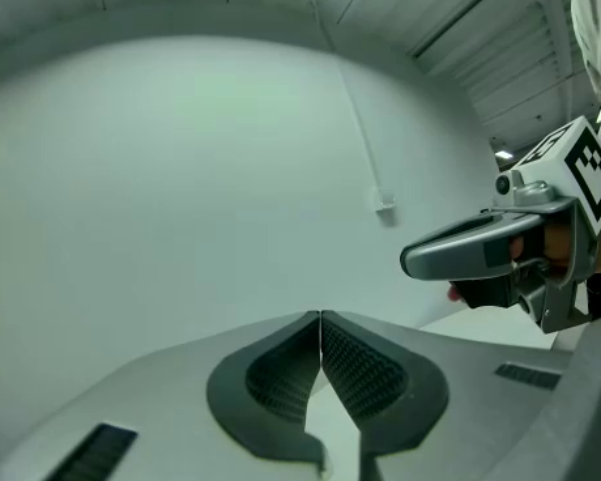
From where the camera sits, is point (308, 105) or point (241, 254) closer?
point (241, 254)

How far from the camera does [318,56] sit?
0.710m

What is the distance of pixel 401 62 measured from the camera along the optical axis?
95.8cm

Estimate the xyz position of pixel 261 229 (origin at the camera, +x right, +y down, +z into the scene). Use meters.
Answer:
(-0.115, -0.032, 0.585)

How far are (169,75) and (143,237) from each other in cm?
56.9

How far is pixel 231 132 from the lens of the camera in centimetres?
56.9

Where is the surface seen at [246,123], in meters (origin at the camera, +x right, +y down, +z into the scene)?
(-0.189, -0.386, 0.585)

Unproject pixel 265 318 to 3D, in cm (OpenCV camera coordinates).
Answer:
(-10.4, 23.1, 57.2)

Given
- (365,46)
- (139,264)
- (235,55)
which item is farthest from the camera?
(365,46)

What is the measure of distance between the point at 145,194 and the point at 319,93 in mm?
739

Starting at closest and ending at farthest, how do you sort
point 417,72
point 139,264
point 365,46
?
point 139,264 → point 365,46 → point 417,72

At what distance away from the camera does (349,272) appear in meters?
0.669

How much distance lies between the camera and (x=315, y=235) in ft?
2.096

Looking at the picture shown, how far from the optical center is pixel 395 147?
0.804 metres

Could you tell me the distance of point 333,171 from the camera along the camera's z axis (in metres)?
0.679

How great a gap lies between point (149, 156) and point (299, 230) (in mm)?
515

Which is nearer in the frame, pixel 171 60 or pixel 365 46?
pixel 171 60

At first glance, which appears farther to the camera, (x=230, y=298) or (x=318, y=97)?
(x=318, y=97)

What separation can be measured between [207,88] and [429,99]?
1.386 meters

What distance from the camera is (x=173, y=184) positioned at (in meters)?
0.507

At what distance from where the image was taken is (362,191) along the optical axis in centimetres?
71.4

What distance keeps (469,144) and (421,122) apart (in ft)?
2.265

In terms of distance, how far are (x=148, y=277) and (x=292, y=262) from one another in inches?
16.21
